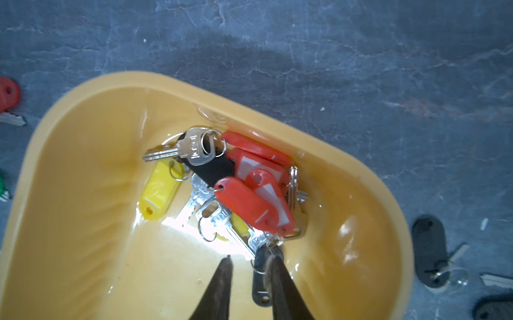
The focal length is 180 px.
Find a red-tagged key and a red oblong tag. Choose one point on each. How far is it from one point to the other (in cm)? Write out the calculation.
Red-tagged key: pixel (260, 181), depth: about 12.0 cm
Red oblong tag: pixel (236, 196), depth: about 11.8 cm
Offset across the image: about 1.8 cm
Depth offset = 12.0 - 11.8 = 0.2 cm
Straight-line distance = sqrt(offset across the image^2 + depth offset^2) = sqrt(1.8^2 + 0.2^2) = 1.8 cm
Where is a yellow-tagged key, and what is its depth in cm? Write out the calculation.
Position in the image: (161, 187)
Edge pixels: (147, 219), (174, 159)
Apparent span = sqrt((174 - 147)^2 + (219 - 159)^2) = 66 px
Physical span: about 4.9 cm
Distance from the camera = focal length * physical span / apparent span = 180 * 4.9 / 66 = 13.4 cm
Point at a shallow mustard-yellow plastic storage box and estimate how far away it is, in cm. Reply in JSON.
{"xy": [93, 262], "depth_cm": 12.3}
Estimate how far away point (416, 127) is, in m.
0.129
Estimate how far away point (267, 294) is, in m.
0.137
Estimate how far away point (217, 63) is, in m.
0.131
